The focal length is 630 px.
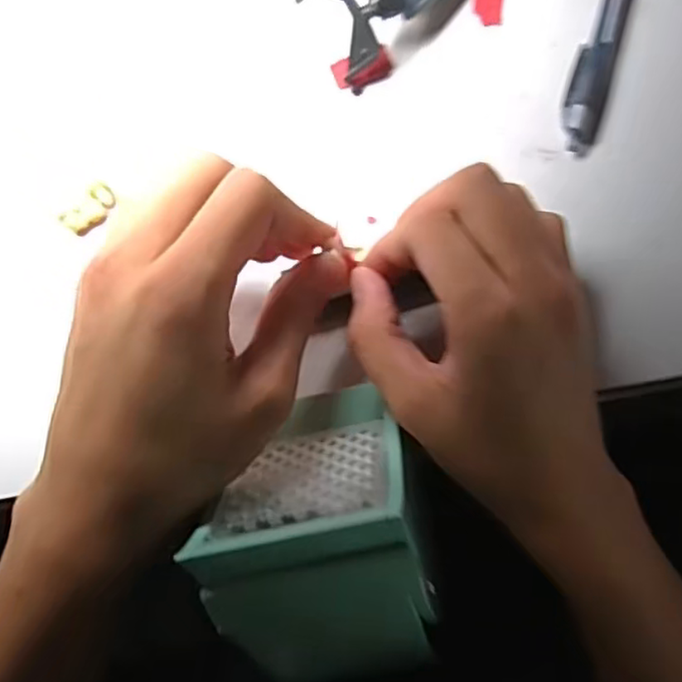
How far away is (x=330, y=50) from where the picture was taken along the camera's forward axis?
33.6 cm

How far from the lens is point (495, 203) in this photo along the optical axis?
225 millimetres

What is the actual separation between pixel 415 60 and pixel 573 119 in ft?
0.271

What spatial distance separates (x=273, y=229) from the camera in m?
0.232

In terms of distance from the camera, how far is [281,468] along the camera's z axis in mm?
255

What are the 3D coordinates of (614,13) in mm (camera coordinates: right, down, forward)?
(130, -150, 302)

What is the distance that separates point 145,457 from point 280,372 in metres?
0.052

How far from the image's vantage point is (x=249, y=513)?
231 mm

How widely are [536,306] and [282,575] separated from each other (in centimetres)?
12.9

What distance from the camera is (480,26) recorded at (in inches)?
12.80

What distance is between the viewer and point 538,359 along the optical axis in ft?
0.664

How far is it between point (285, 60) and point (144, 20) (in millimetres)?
72

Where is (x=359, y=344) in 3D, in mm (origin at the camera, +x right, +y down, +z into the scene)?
(8, 3, 240)

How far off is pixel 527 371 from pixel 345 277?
0.090 metres

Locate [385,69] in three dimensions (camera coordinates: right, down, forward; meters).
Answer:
(0.025, -0.127, 0.328)

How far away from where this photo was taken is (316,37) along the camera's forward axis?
339 mm

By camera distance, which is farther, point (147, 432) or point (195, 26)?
point (195, 26)

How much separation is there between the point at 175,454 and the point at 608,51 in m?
0.260

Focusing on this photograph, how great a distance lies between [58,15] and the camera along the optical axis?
370 millimetres
